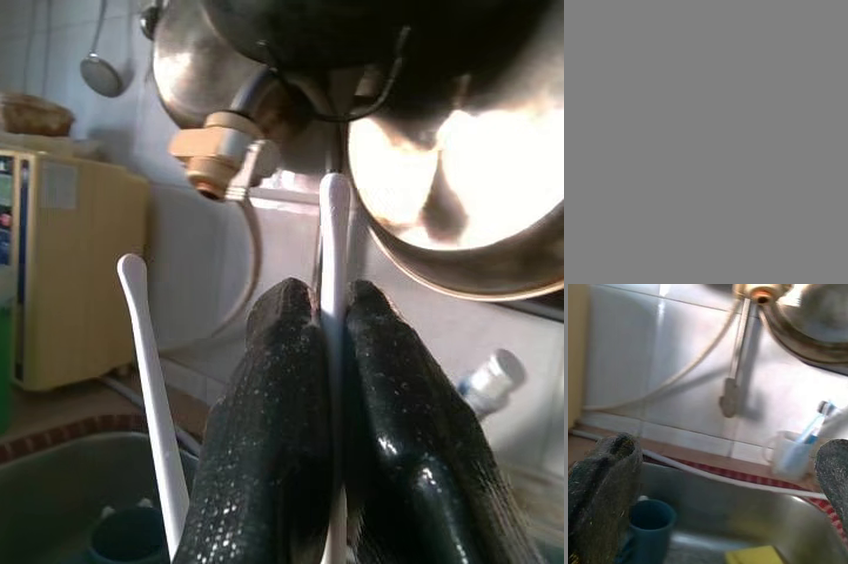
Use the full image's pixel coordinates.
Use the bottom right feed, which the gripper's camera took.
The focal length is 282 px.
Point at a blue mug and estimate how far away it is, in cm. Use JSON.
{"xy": [649, 533], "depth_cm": 42.0}
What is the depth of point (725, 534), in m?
0.527
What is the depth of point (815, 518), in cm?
47.1
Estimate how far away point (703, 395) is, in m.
0.559
